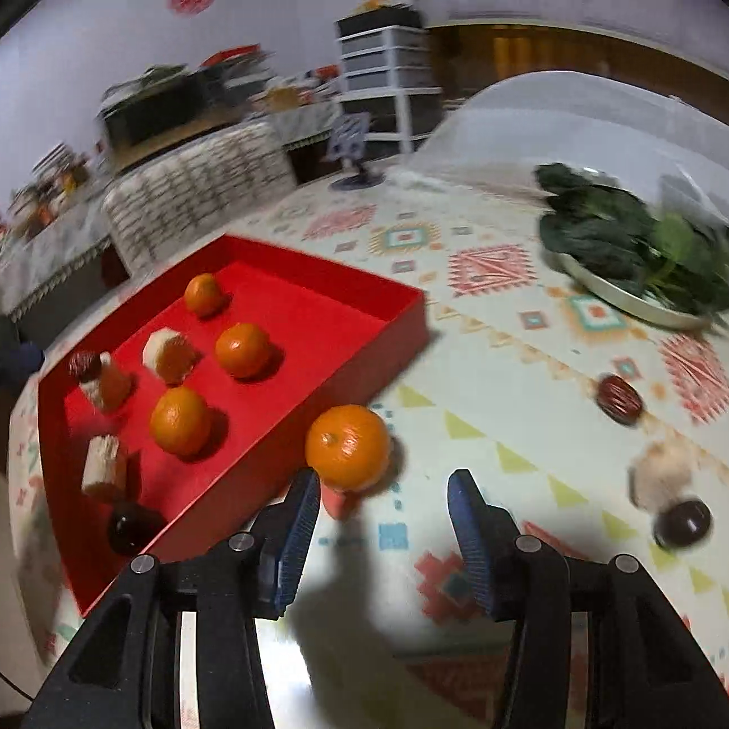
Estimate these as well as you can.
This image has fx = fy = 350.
[request] check: width of the loose tangerine < 6 cm?
(1) Yes (2) No
[reply] 1
